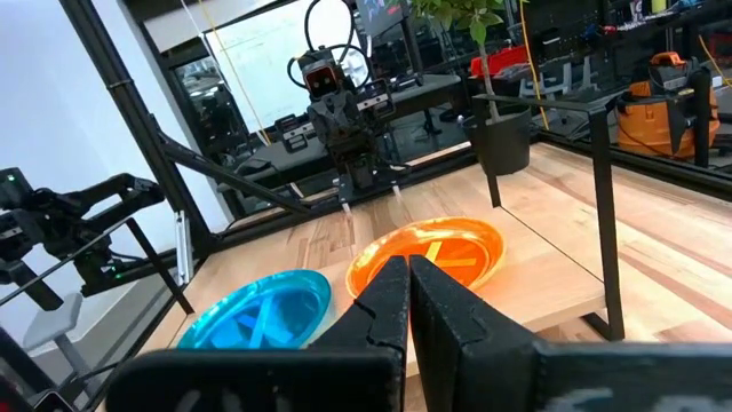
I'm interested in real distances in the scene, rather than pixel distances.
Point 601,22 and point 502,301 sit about 105.0 inches from each other.
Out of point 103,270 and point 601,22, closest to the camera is point 103,270.
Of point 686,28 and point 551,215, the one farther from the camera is point 686,28.
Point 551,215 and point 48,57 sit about 94.8 inches from each other.
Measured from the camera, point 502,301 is 11.5 inches away.
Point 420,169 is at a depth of 31.3 inches.
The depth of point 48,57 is 72.2 inches.
